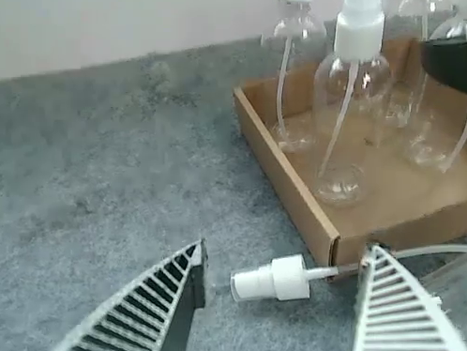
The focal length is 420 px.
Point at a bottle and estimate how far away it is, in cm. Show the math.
Location: (354, 77)
Edge pixels: (314, 83), (390, 86)
Span in the image = sqrt((390 - 314)^2 + (86 - 83)^2) = 76 px
Real span ≈ 3.9 cm
Distance = focal length * real span / span in the image = 420 * 3.9 / 76 = 21.6 cm
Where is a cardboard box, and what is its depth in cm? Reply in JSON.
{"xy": [396, 206], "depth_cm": 26.9}
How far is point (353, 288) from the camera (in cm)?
23.5
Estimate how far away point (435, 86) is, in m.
0.320
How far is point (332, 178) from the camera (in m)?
0.291
